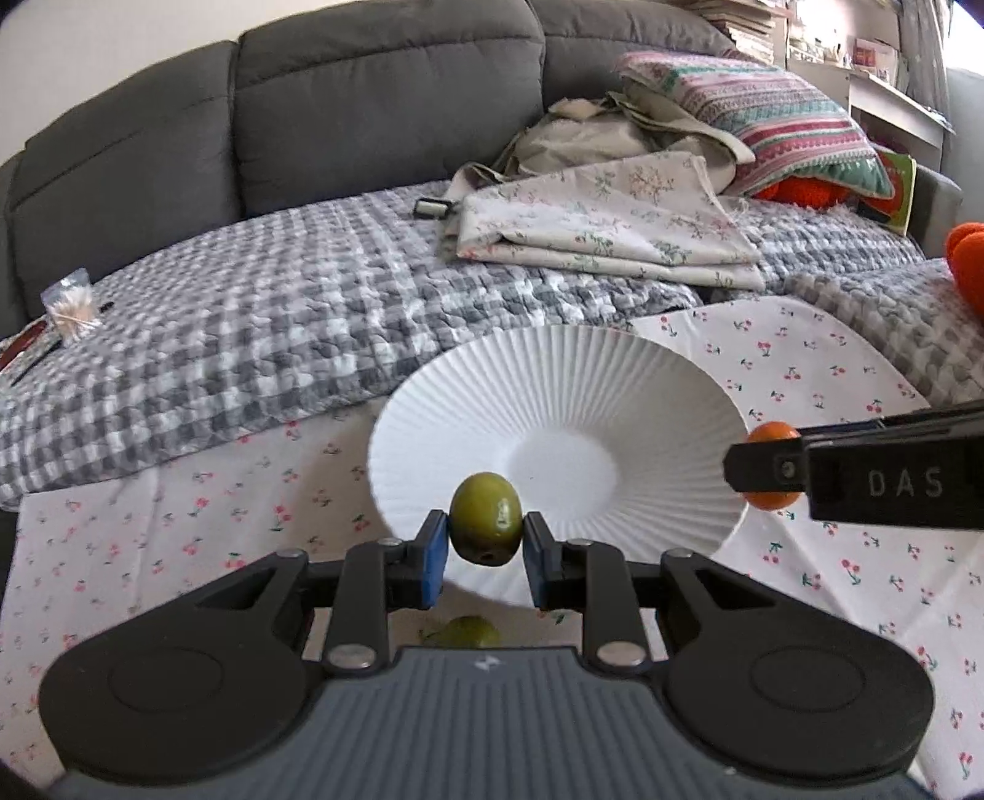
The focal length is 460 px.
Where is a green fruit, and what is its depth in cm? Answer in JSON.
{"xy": [486, 515], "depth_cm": 14.2}
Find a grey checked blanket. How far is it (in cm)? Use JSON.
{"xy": [251, 326], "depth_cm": 33.7}
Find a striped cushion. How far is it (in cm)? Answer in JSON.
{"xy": [794, 128], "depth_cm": 42.9}
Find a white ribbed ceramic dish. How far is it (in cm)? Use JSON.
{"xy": [609, 434], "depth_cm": 28.5}
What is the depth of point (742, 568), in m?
0.21
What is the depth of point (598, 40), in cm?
68.2
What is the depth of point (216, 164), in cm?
63.2
